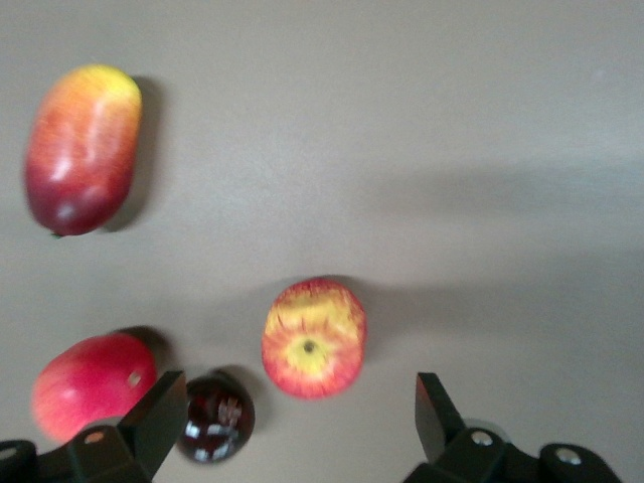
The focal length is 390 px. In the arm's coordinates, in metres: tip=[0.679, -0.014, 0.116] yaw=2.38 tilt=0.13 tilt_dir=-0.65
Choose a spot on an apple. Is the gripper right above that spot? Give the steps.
Apple: at (314, 337)
Going straight down, the gripper lands at: (322, 339)
Offset right in the picture ≈ -0.005 m
Offset up in the picture ≈ 0.001 m
Picture right, in the arm's axes = (cos(yaw), sin(yaw)) = (cos(2.38), sin(2.38)) = (-0.724, 0.690)
Picture up, in the arm's axes = (-sin(yaw), cos(yaw)) = (-0.690, -0.724)
Move = offset right × picture right + offset up × picture up = -0.005 × (-0.724, 0.690) + 0.001 × (-0.690, -0.724) = (0.003, -0.004) m
New position = tip + move = (0.679, -0.014) + (0.003, -0.004) = (0.682, -0.018) m
Distance to move = √(0.003² + (-0.004)²) = 0.005 m
Lined up (within 0.02 m)? 0.005 < 0.02, so yes
